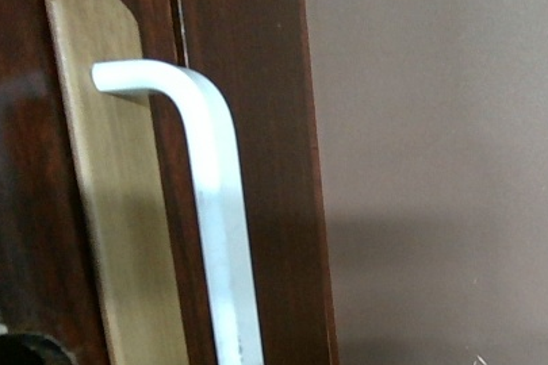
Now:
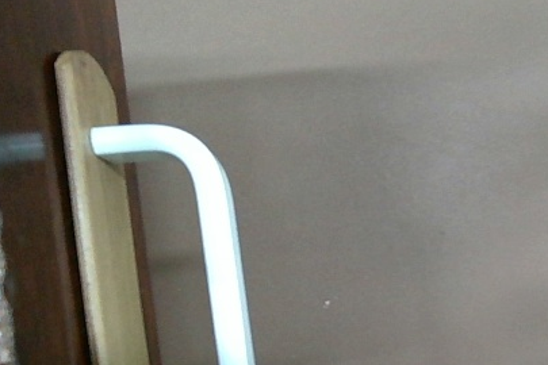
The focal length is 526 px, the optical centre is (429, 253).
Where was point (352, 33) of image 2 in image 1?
out of view
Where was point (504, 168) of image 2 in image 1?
out of view
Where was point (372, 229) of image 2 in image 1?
out of view
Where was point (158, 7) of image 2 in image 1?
out of view
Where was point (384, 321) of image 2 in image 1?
out of view
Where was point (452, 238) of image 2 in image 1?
out of view
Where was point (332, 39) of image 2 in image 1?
out of view
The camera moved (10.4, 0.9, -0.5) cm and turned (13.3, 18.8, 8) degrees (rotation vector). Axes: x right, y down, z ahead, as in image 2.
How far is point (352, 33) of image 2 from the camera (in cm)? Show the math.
In image 1: out of view, so can't triangulate
Depth ≈ 30.1 cm
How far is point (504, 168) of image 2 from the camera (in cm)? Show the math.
In image 1: out of view, so can't triangulate
Depth ≈ 31.1 cm
